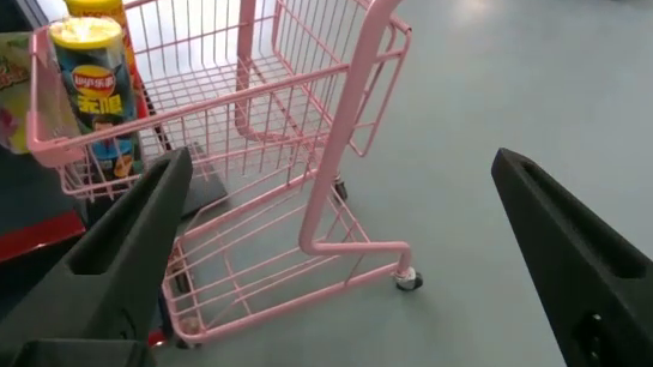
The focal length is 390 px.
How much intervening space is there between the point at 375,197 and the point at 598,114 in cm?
105.8

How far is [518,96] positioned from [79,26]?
5.557ft

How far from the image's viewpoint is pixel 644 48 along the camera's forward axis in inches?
77.87

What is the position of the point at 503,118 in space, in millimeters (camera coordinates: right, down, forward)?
(709, -262, 1605)

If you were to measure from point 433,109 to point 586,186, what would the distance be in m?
0.601

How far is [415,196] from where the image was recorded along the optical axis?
52.71 inches

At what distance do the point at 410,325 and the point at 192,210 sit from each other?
2.405 feet

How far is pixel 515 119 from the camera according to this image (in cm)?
161.0

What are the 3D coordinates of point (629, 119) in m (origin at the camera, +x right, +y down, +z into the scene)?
(1.230, -0.262, 1.645)

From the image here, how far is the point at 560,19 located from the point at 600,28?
197 millimetres

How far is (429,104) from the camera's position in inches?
64.05

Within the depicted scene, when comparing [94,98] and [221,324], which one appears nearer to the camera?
[94,98]

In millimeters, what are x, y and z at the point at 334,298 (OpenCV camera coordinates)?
(21, 318, 1101)

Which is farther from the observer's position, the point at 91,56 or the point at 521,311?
the point at 521,311

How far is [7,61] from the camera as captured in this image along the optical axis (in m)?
0.628

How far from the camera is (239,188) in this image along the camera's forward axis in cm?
130.6

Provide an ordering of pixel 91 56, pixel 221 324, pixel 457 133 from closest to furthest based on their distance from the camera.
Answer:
pixel 91 56
pixel 221 324
pixel 457 133

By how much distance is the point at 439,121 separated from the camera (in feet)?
5.145

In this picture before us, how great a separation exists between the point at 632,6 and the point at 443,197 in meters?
1.909

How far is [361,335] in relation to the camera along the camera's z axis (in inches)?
40.91

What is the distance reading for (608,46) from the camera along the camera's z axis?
6.497ft

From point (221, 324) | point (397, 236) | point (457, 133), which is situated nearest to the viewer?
point (221, 324)

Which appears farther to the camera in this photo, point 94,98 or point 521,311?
point 521,311
